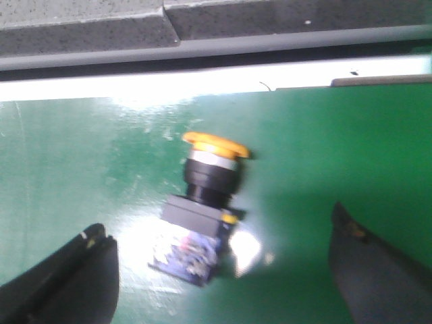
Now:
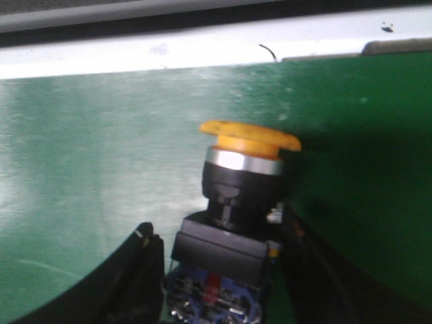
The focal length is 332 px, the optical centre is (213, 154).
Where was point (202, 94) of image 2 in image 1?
[210, 111]
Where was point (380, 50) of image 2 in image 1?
[340, 84]
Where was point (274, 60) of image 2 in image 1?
[264, 89]
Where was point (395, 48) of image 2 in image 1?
[349, 83]
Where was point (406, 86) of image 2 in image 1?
[356, 108]
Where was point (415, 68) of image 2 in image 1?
[363, 96]
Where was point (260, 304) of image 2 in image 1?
on the gripper
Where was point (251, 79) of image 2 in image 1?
[247, 102]
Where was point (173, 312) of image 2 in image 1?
on the gripper
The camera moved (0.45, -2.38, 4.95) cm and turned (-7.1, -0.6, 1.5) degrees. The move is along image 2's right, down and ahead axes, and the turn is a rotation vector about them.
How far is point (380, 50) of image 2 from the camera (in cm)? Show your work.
Match in image 1: (340, 84)
Lens distortion: small
With the camera's turn undone = (340, 84) rotated by (7.1, 0.6, -1.5) degrees = (346, 36)
Disparity in x = 346 - 380 = -34 px
Pixels from centre = 346 - 213 = 133 px
Depth = (focal length * move right - pixels from centre * move ahead) / disparity = (332 * 0.45 - 133 * 4.95) / (-34) = (149.4 - 658.35) / (-34) = -508.95 / (-34) = 15.0 cm
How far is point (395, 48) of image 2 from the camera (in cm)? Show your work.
Match in image 1: (349, 83)
Lens distortion: small
With the camera's turn undone = (349, 83) rotated by (7.1, 0.6, -1.5) degrees = (356, 34)
Disparity in x = 356 - 395 = -39 px
Pixels from centre = 356 - 213 = 143 px
Depth = (focal length * move right - pixels from centre * move ahead) / disparity = (332 * 0.45 - 143 * 4.95) / (-39) = (149.4 - 707.85) / (-39) = -558.45 / (-39) = 14.3 cm
